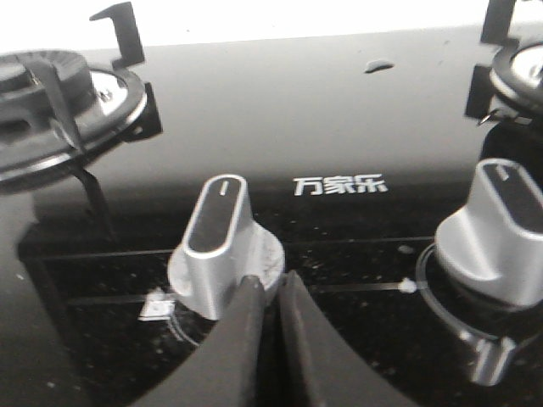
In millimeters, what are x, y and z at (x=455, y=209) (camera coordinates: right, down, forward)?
(84, 10, 193)

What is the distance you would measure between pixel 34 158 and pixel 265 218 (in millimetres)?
140

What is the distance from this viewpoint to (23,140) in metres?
0.26

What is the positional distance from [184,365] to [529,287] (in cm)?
10.9

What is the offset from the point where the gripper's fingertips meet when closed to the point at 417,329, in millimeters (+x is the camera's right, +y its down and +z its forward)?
(50, 15, 27)

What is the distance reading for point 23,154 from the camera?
0.24 m

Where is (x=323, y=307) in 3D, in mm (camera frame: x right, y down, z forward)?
(19, 44, 153)

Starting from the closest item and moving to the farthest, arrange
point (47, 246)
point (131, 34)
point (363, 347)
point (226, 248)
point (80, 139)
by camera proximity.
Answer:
point (363, 347)
point (226, 248)
point (47, 246)
point (80, 139)
point (131, 34)

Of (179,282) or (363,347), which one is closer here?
(363,347)

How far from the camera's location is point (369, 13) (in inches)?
20.06

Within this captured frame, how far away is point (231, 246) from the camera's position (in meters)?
0.13

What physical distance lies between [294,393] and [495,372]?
3.32 inches

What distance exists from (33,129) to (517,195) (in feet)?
0.86

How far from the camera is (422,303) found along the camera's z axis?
0.15 meters

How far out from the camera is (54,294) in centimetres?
17.0

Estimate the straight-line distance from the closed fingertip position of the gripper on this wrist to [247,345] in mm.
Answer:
43

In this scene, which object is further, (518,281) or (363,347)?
(518,281)

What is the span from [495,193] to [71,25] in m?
0.54

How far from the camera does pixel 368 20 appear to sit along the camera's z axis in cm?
51.0

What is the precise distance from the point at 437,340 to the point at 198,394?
0.10 meters

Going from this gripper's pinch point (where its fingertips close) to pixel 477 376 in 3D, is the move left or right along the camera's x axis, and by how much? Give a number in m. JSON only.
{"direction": "right", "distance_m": 0.063}

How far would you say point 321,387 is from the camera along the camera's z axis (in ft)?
0.21

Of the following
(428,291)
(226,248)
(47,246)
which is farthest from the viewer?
(47,246)

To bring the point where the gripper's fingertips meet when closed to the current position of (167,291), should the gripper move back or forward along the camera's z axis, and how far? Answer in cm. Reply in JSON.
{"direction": "forward", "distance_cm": 5.0}

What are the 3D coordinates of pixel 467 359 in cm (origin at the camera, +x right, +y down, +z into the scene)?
(6.2, 5.5, 13.3)

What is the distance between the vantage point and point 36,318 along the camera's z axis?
0.16m

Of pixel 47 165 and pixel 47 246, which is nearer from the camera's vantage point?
pixel 47 246
